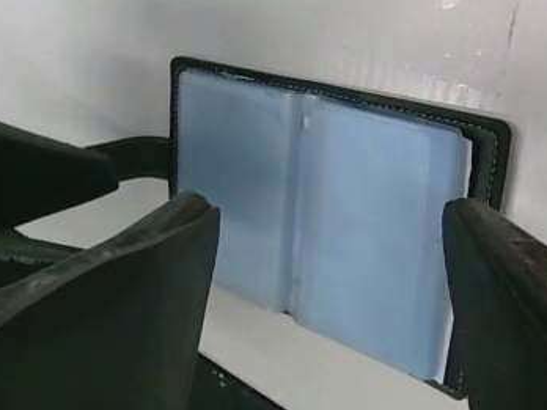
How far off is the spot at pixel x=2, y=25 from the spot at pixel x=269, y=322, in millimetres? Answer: Approx. 242 mm
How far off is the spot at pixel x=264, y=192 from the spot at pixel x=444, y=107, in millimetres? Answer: Approx. 86 mm
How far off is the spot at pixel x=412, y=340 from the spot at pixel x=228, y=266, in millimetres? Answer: Approx. 93 mm
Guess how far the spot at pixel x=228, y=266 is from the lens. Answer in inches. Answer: Approx. 11.3 in
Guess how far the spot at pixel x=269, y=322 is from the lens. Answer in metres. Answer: Approx. 0.290 m
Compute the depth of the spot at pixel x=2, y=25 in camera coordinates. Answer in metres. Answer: Approx. 0.375 m
